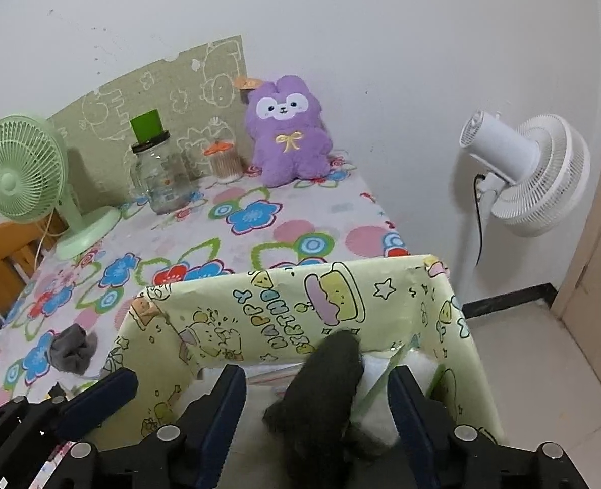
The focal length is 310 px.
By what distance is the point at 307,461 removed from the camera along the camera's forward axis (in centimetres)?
13.0

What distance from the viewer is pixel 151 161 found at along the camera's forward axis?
1.606 ft

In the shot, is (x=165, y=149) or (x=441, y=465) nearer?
(x=441, y=465)

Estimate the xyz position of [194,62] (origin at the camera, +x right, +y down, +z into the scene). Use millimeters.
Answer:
(-213, -374, 524)

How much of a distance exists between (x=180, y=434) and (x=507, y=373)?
1157mm

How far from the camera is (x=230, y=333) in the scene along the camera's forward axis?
8.11 inches

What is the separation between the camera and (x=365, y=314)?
19.2 centimetres

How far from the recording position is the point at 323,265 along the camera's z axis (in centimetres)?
18.2

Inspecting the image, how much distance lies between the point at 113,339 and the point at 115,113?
0.504m

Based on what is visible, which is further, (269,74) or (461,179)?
(461,179)

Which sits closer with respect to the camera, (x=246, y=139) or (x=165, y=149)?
(x=165, y=149)

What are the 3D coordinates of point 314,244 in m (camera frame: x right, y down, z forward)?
(0.017, 0.000, 0.374)

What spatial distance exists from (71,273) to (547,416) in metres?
1.361

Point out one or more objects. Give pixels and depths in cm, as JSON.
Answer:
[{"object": "white floor fan", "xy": [525, 170], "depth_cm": 49.2}, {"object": "grey drawstring pouch", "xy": [73, 347], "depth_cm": 26.2}, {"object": "purple plush", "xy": [288, 132], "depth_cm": 50.6}, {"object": "yellow-green cartoon-print box", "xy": [298, 291], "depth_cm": 18.7}]

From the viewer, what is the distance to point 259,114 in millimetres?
521

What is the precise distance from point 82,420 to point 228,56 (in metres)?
0.626

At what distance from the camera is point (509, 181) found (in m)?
0.531

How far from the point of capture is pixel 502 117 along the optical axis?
623mm
